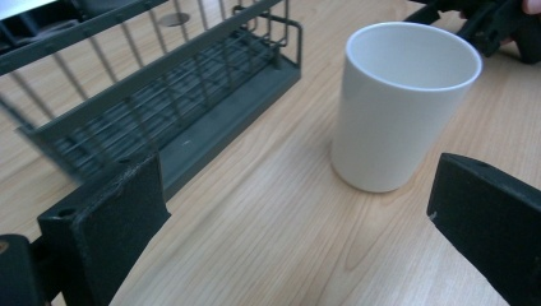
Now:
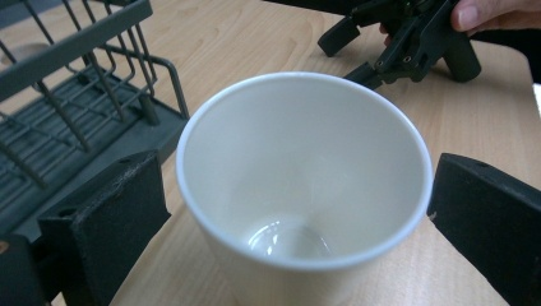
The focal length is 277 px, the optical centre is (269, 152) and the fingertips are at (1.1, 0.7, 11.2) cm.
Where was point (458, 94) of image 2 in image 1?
[524, 73]
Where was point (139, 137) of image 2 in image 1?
[268, 76]
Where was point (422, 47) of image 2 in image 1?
[494, 25]
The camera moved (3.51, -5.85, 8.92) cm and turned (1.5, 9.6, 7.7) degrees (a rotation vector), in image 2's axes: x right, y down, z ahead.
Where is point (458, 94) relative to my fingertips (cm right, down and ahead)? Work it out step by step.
Same point in image 1: (524, 73)
Lens distortion: small
Without the rotation = (524, 73) rotated by (-1.5, -9.6, -7.7) degrees = (438, 63)
Disparity in y = 63 − 94 = -31 px
Pixels from centre = 63 − 152 = -89 px
Depth = (focal length × move down − pixels from centre × move ahead) / disparity = (277 × (-5.85) − (-89) × 8.92) / (-31) = (-1620.45 − (-793.88)) / (-31) = -826.57 / (-31) = 26.7 cm
Right of the camera ≈ 18.5 cm
Down from the camera ≈ -5.6 cm
From the fingertips = (right, down, depth) − fingertips = (18.5, -5.6, 26.7) − (1.1, 0.7, 11.2) = (17.4, -6.3, 15.5) cm
Between the fingers? no
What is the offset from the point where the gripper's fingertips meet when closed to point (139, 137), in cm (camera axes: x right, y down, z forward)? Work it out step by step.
Same point in image 1: (268, 76)
Lens distortion: small
Without the rotation = (268, 76) rotated by (-1.5, -9.6, -7.7) degrees = (212, 86)
Disparity in x = 212 − 139 = 73 px
Pixels from centre = 212 − 269 = -57 px
Depth = (focal length × move right − pixels from centre × move ahead) / disparity = (277 × 3.51 − (-57) × 8.92) / 73 = (972.27 − (-508.44)) / 73 = 1480.71 / 73 = 20.3 cm
Right of the camera = (x − centre x) × depth / focal length = (139 − 269) × 20.3 / 277 = -9.5 cm
Down from the camera = (y − centre y) × depth / focal length = (137 − 152) × 20.3 / 277 = -1.1 cm
From the fingertips = (right, down, depth) − fingertips = (-9.5, -1.1, 20.3) − (1.1, 0.7, 11.2) = (-10.6, -1.8, 9.1) cm
Between the fingers? no
